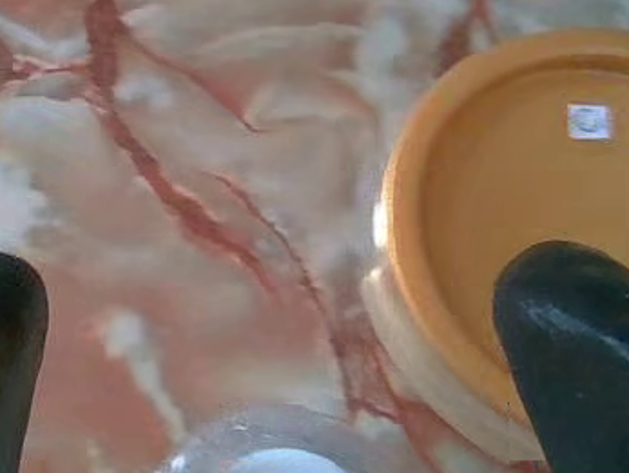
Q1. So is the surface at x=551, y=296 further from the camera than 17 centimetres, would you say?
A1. no

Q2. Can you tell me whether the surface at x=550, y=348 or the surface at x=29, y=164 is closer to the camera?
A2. the surface at x=550, y=348

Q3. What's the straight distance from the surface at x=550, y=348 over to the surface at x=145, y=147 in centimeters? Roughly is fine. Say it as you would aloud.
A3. twenty-one centimetres

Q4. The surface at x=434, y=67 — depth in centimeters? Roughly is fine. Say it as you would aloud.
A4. thirty centimetres

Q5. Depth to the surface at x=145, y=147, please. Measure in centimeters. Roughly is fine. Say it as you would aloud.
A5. twenty-eight centimetres

